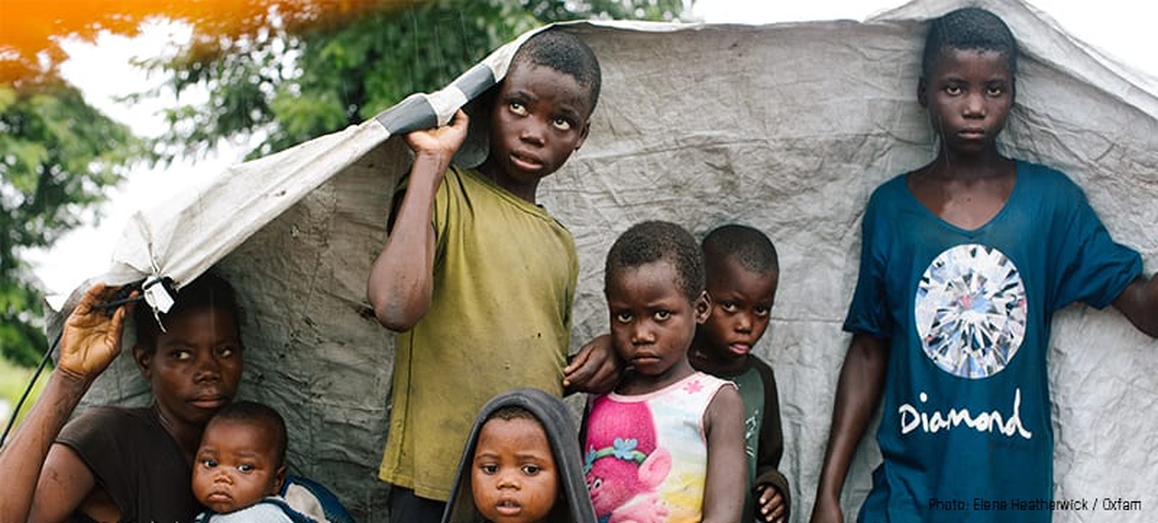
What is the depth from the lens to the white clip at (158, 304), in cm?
236.3
